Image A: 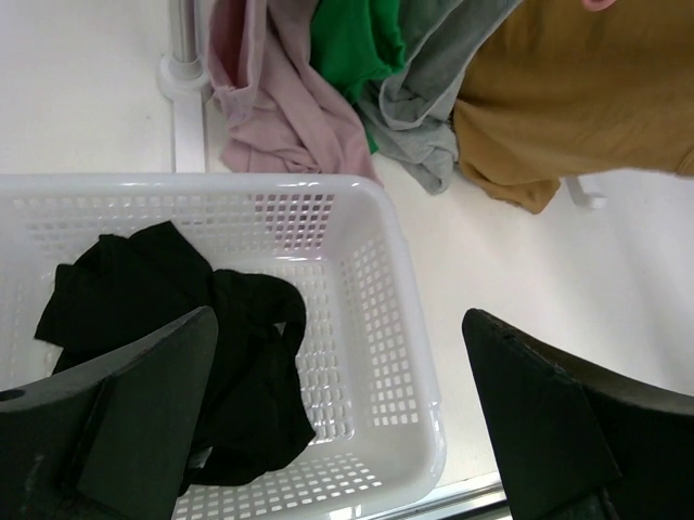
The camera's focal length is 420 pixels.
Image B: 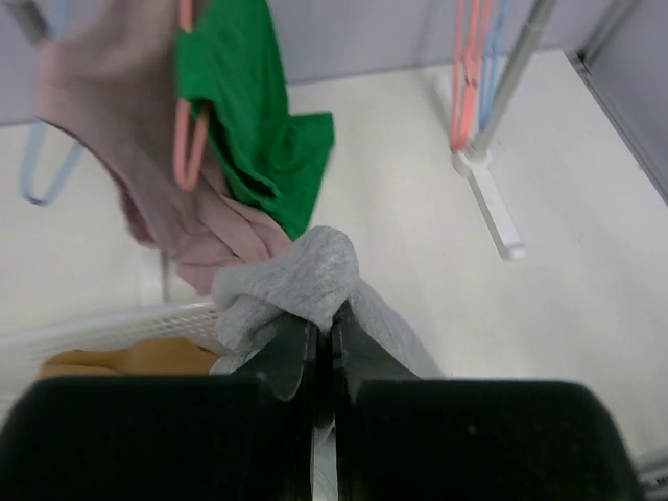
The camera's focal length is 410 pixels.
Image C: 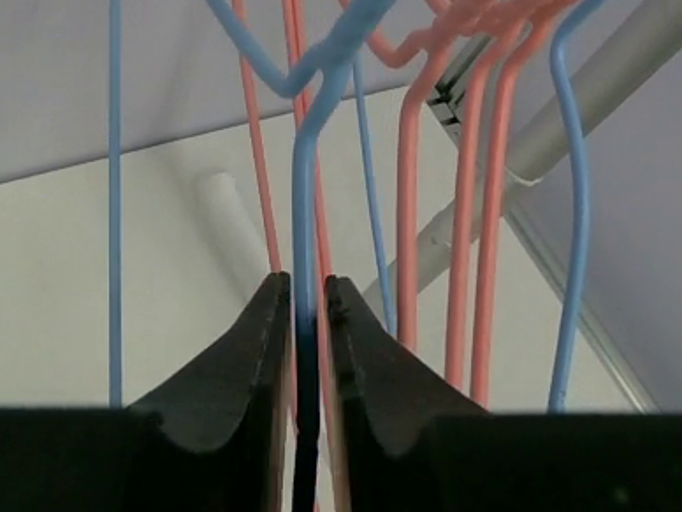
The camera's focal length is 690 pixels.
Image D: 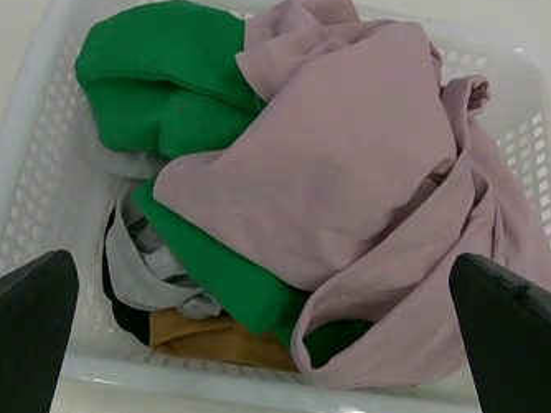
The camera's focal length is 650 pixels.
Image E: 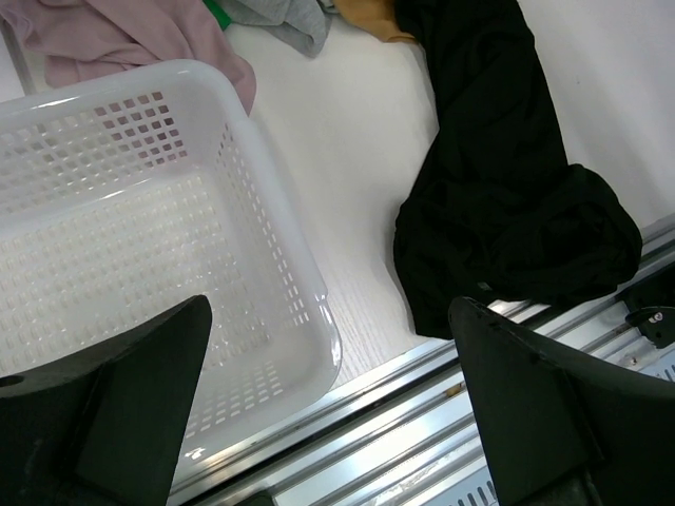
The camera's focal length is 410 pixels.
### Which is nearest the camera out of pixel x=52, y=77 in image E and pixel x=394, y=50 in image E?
Pixel x=52, y=77 in image E.

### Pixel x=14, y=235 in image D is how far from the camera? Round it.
36 cm.

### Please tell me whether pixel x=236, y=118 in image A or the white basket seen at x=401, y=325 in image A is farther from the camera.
Pixel x=236, y=118 in image A.

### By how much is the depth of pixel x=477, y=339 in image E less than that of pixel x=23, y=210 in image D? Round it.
24 cm.

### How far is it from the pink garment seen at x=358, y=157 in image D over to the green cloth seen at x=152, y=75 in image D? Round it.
13 cm.

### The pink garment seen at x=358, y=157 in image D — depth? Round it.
31 cm.

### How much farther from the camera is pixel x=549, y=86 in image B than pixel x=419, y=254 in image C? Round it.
42 cm.

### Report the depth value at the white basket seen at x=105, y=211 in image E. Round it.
37 cm.

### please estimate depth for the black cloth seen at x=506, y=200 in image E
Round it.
40 cm.

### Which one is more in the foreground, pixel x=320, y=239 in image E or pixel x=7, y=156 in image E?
Pixel x=7, y=156 in image E.

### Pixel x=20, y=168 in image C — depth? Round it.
53 cm.

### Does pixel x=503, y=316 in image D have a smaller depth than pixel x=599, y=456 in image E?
No.

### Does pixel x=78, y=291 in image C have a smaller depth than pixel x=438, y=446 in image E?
No.

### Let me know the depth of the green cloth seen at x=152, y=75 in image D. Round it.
36 cm.

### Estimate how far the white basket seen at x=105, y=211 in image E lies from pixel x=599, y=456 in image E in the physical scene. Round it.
40 cm.

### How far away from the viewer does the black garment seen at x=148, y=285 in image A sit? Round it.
31 cm.

